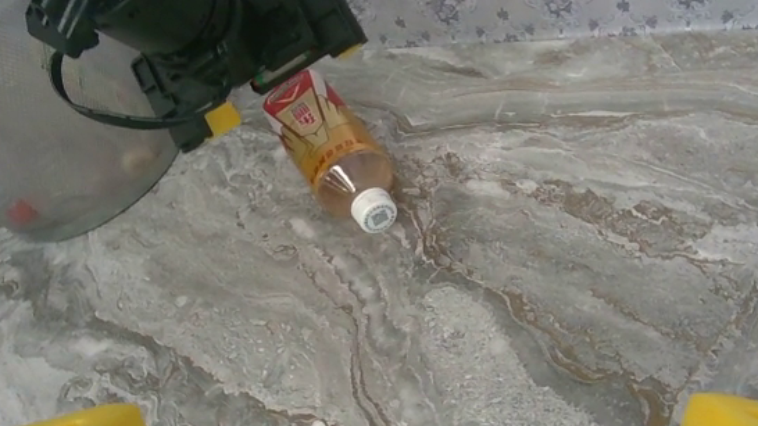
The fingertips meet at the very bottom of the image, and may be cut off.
Fingertips to the bottle at (346, 167), what's the distance? Use a full sentence.
Answer: Distance from the claw tips to the bottle at (346, 167) is estimated at 13 inches.
How far forward must the end effector still travel before its fingertips draw even with the white cap at (374, 211)? Use a full sentence.
Answer: The approach depth from the fingertips to the white cap at (374, 211) is about 11 inches.
